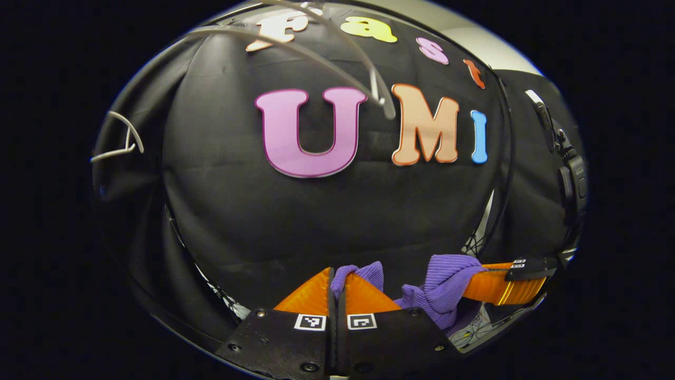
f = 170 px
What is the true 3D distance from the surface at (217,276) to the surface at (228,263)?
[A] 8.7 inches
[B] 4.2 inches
[B]

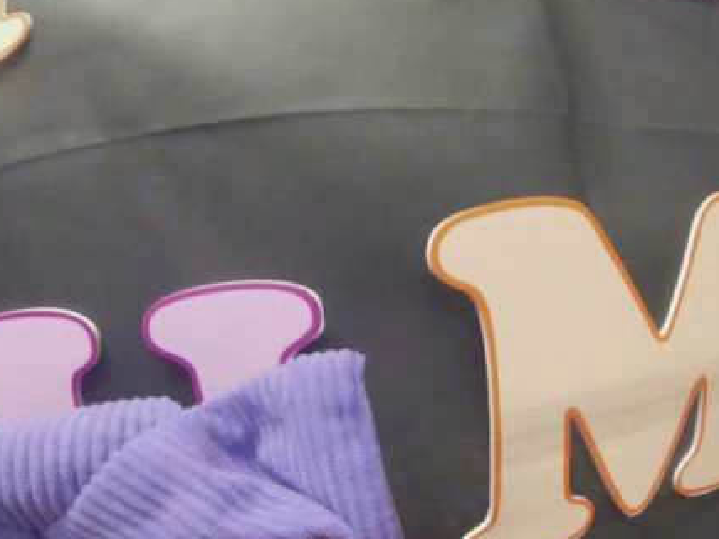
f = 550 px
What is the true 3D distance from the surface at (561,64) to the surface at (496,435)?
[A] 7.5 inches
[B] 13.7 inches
[B]

